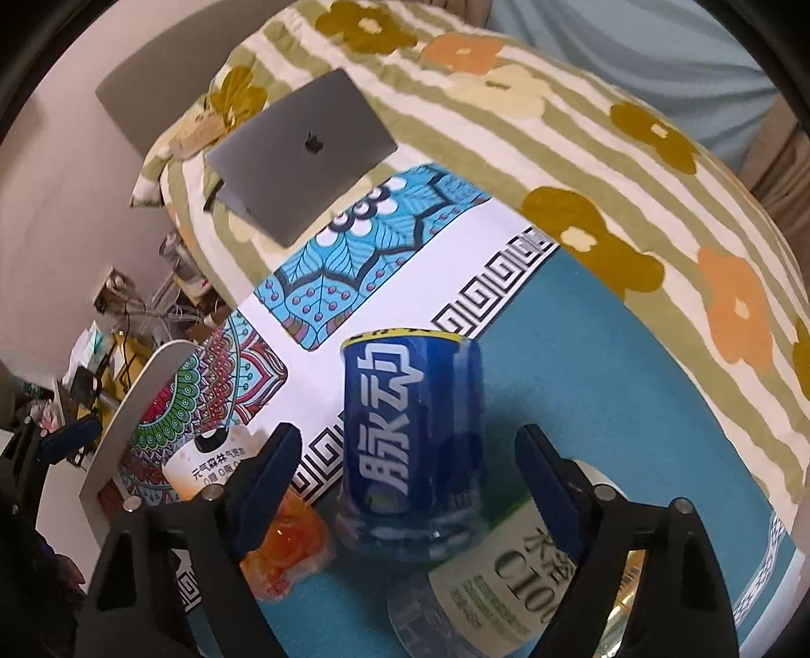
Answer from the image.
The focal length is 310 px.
Q1. What depth would a depth sensor at the camera report for the blue cup at (413, 446)? Round it. Tell me briefly.
A1. Roughly 10 cm from the viewpoint.

Q2. For my lab report, what is the width of the blue cup at (413, 446)? Round it. Tell me briefly.
A2. Best guess: 5 cm.

Q3. Tell me the distance from the viewpoint to the orange cup at (284, 552). Round it. Tell me briefly.
A3. Estimated at 10 cm.

